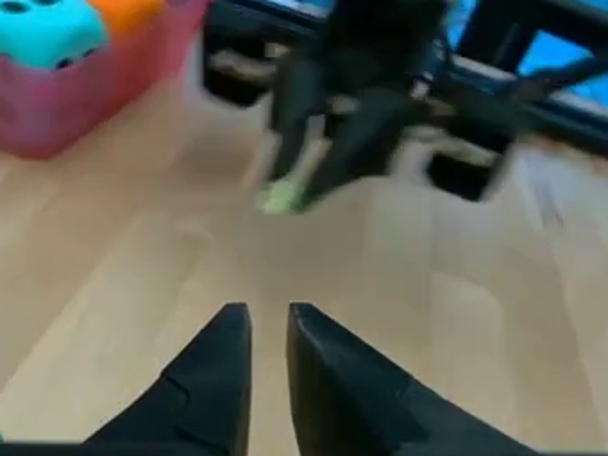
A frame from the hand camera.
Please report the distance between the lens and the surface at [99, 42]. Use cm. It's about 36.0 centimetres away.
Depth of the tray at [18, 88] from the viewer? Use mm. The camera is 317 millimetres from the tray at [18, 88].
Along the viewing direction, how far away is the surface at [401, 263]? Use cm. About 39.6 centimetres.
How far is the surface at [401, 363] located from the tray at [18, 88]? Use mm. Estimated: 268 millimetres.
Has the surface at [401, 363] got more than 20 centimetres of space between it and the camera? Yep
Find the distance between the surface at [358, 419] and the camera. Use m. That's 0.068 metres.
